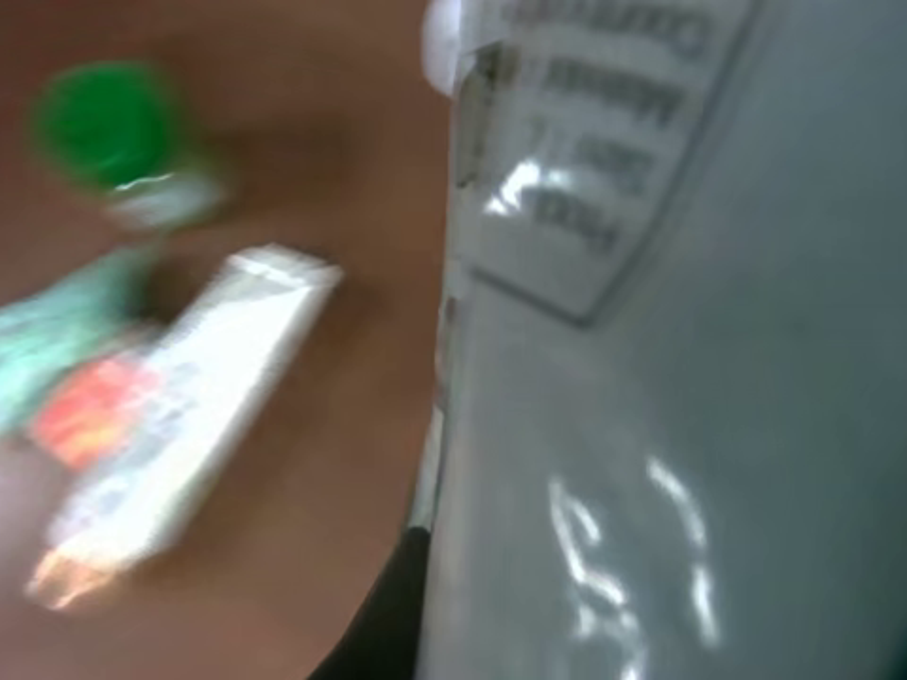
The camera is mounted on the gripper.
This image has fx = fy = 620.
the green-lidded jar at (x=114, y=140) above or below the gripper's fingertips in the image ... Above
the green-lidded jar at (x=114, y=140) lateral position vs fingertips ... Left by 7.3 inches
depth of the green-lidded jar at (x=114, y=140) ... 12.8 inches
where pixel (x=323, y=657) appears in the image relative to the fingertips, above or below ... Below
